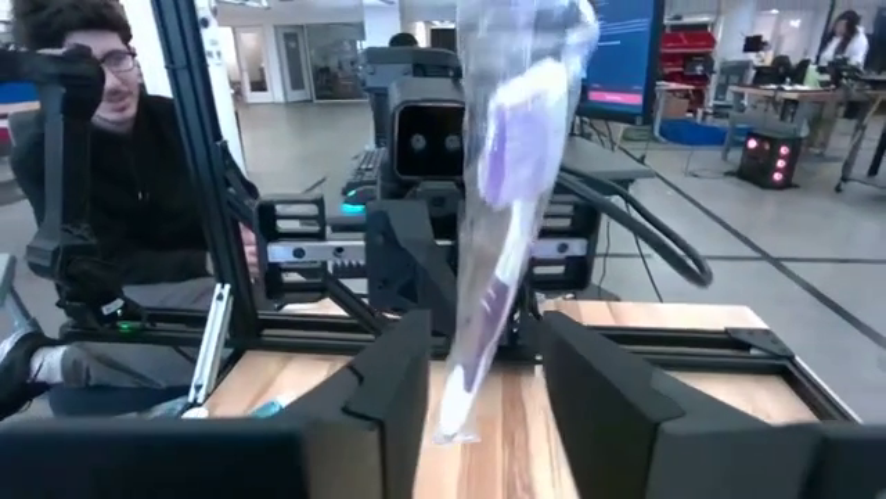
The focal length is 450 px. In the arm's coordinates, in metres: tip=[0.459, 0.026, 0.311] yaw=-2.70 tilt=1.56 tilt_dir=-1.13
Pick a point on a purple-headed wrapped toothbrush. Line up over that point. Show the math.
Purple-headed wrapped toothbrush: pixel (505, 208)
Where the gripper would land: (486, 326)
Error right in the image ≈ 0.004 m
Error up in the image ≈ 0.001 m
Image right, in the arm's axes = (cos(yaw), sin(yaw)) = (cos(-2.70), sin(-2.70)) = (-0.904, -0.427)
Image up, in the arm's axes = (-sin(yaw), cos(yaw)) = (0.427, -0.904)
Move = error right × image right + error up × image up = 0.004 × (-0.904, -0.427) + 0.001 × (0.427, -0.904) = (-0.003, -0.003) m
Goal = tip + move = (0.459, 0.026) + (-0.003, -0.003) = (0.456, 0.023) m
Distance to move = √((-0.003)² + (-0.003)²) = 0.004 m
Lined up to begin with (within 0.02 m)? 0.004 < 0.02, so yes
